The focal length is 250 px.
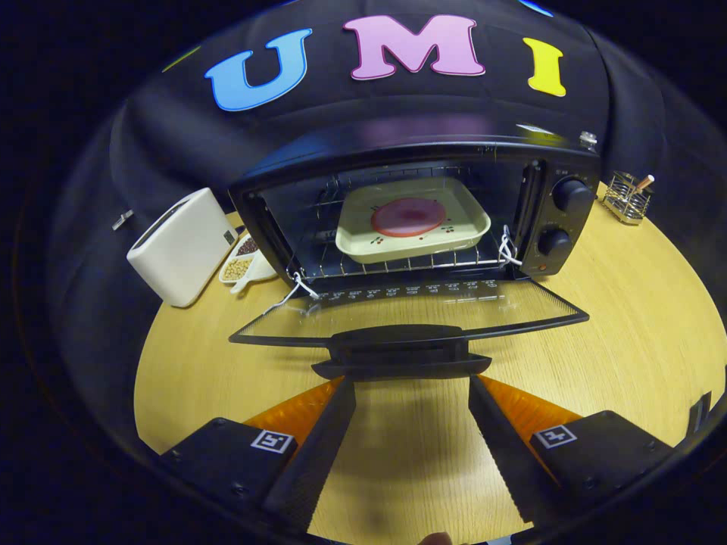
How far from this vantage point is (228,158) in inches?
19.89

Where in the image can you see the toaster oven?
[416, 220]

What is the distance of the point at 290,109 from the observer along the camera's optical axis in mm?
426

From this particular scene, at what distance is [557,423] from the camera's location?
0.191 feet

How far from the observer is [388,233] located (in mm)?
228

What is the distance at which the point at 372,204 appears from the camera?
10.88 inches

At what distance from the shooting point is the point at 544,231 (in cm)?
14.7

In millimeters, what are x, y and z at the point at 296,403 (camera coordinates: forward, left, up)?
(108, 38, -76)

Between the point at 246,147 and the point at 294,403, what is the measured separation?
2.063 feet

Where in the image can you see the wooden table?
[628, 334]

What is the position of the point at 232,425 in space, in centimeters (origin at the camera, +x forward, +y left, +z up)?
(7.1, 5.8, -6.8)

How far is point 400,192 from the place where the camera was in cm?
28.4

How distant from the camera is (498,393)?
0.318ft
